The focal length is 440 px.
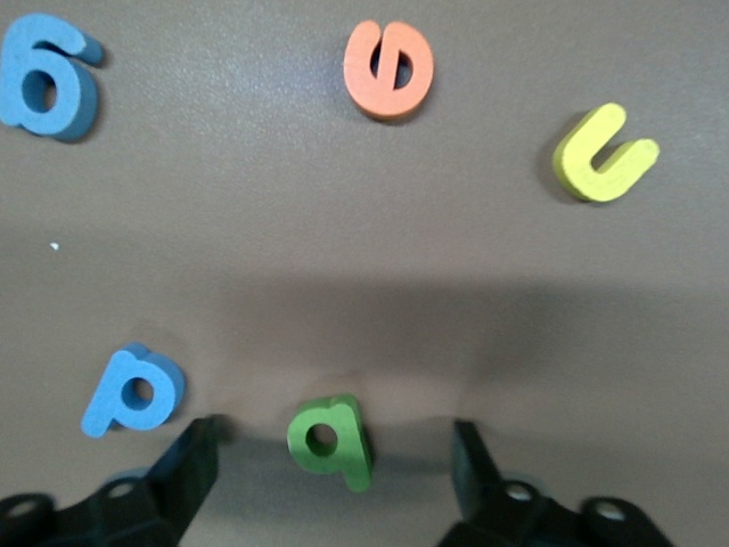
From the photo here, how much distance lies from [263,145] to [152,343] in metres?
0.075

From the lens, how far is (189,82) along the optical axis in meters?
0.133

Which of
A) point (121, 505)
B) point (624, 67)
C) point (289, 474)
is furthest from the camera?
point (289, 474)

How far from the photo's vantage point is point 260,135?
135 millimetres

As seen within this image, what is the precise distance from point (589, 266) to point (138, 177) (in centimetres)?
14.6

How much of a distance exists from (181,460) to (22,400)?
73 millimetres

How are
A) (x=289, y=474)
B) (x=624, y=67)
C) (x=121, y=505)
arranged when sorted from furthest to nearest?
(x=289, y=474)
(x=624, y=67)
(x=121, y=505)

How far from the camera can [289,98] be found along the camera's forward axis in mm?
134

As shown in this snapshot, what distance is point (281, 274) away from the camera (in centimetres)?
14.2

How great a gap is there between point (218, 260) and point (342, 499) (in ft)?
0.308

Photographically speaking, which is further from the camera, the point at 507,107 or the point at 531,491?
the point at 507,107

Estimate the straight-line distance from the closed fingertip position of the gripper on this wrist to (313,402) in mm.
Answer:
25

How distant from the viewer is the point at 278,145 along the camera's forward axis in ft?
0.446

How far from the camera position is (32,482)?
157 mm

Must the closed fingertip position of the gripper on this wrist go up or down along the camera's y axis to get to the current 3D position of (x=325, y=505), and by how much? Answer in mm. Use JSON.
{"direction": "down", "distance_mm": 22}

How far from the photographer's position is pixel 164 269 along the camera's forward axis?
0.469 feet

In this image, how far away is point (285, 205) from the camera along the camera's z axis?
0.139 m

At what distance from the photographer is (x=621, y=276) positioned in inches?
5.53

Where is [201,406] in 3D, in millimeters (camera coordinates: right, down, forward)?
(-57, 45, 150)

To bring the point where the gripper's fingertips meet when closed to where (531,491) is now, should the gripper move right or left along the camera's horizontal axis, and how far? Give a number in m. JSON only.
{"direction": "right", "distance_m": 0.050}

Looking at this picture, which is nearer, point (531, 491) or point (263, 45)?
point (531, 491)

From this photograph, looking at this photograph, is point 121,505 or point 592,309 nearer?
point 121,505

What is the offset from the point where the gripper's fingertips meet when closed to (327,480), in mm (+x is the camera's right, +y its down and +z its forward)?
(-3, 12, -10)

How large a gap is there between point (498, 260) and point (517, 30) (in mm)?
69

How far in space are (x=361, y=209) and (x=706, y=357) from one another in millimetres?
124

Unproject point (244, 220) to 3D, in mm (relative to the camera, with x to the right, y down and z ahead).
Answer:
(-39, -17, 140)

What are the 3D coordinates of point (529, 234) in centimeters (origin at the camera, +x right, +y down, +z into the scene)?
(5.1, -1.3, 13.9)
